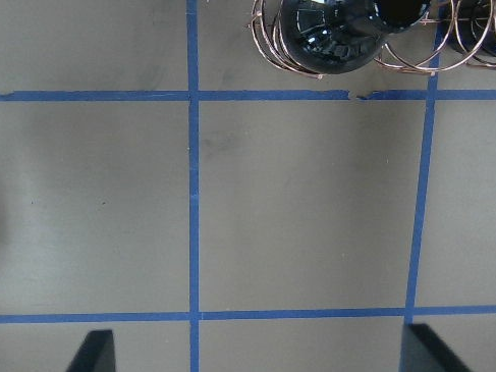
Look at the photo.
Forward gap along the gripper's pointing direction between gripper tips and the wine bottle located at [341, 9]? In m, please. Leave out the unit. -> 0.108
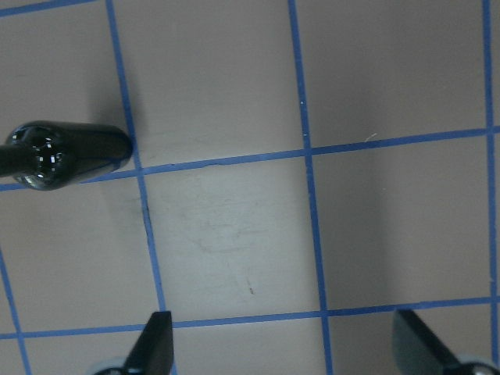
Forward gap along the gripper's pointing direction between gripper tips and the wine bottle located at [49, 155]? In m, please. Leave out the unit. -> 0.205
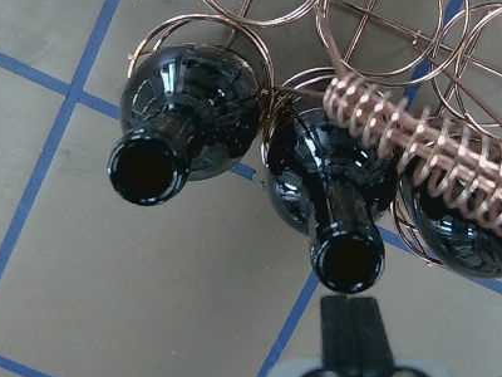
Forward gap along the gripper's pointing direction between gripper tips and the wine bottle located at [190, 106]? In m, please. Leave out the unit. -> 0.099
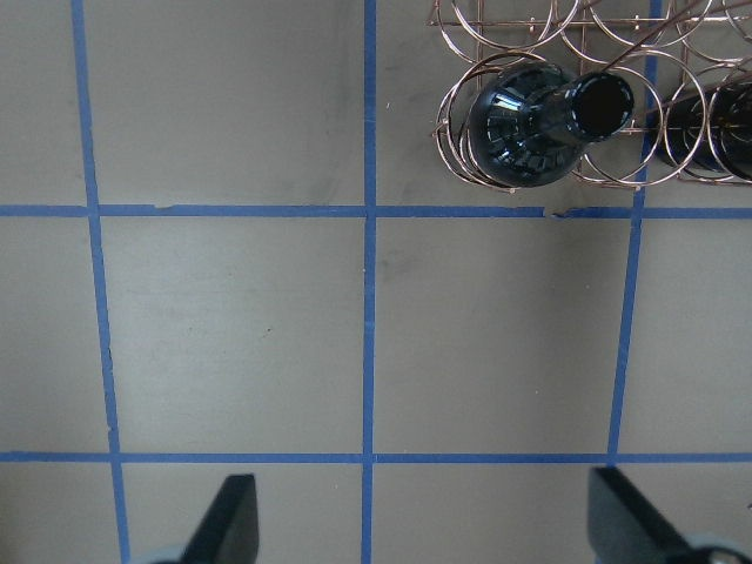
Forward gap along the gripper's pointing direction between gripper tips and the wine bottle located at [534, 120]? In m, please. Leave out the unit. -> 0.126
